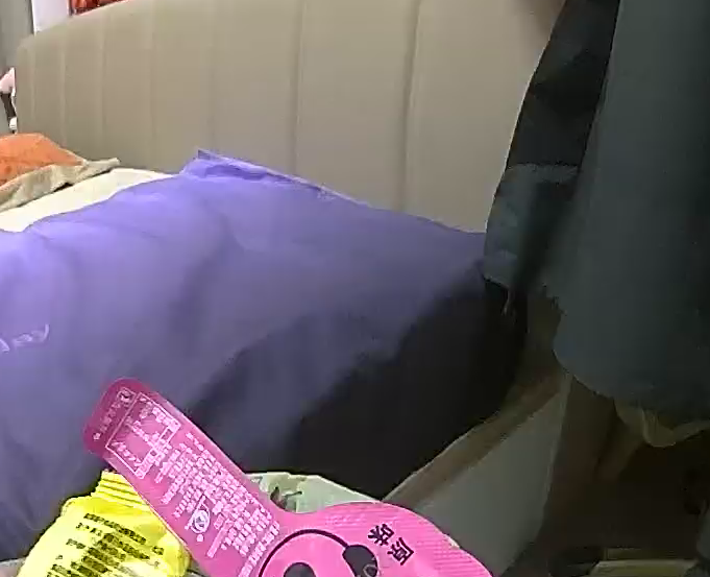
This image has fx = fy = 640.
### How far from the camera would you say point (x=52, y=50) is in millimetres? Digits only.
1314

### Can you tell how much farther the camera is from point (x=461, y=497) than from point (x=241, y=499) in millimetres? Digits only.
551

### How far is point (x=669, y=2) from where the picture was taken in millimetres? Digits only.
369

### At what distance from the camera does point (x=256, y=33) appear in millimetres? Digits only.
869

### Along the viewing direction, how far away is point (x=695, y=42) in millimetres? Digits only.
358

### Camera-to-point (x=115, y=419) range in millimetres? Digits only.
140

